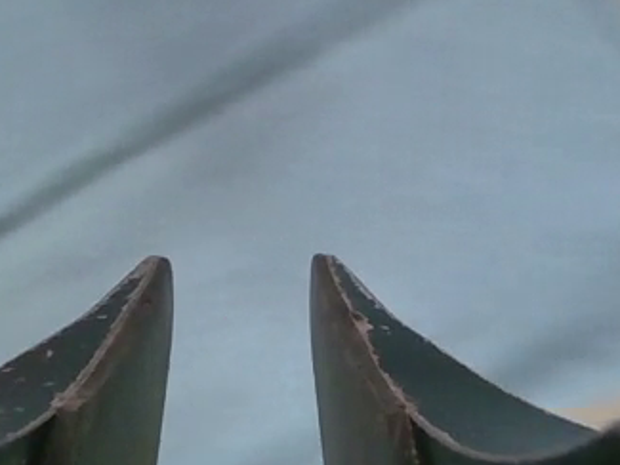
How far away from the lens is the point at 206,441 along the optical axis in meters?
0.249

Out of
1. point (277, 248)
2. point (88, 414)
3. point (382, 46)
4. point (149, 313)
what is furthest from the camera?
point (277, 248)

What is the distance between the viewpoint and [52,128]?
0.695 feet

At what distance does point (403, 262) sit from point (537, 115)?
0.057 metres

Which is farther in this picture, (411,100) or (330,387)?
(411,100)

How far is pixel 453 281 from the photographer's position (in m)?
0.229

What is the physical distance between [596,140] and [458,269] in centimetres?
5.4

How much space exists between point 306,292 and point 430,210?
0.148 feet

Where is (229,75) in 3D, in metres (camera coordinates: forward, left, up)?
(0.209, 0.023, 0.045)

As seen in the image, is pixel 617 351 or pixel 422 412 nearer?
pixel 422 412

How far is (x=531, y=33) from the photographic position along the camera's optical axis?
205 millimetres

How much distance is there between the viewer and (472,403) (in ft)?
0.271

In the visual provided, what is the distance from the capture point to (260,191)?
0.222m

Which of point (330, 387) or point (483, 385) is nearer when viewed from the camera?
point (483, 385)

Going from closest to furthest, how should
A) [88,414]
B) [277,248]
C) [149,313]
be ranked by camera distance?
[88,414], [149,313], [277,248]

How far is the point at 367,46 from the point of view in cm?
20.7

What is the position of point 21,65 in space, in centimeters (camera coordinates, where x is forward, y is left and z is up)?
(20.3, 8.1, 4.7)

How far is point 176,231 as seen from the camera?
0.743 ft

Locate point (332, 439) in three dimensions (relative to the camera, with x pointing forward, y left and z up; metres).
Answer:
(0.114, -0.003, -0.030)

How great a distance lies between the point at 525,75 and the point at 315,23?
60 millimetres

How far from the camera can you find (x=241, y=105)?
21.3cm

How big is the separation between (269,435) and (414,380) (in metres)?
0.165
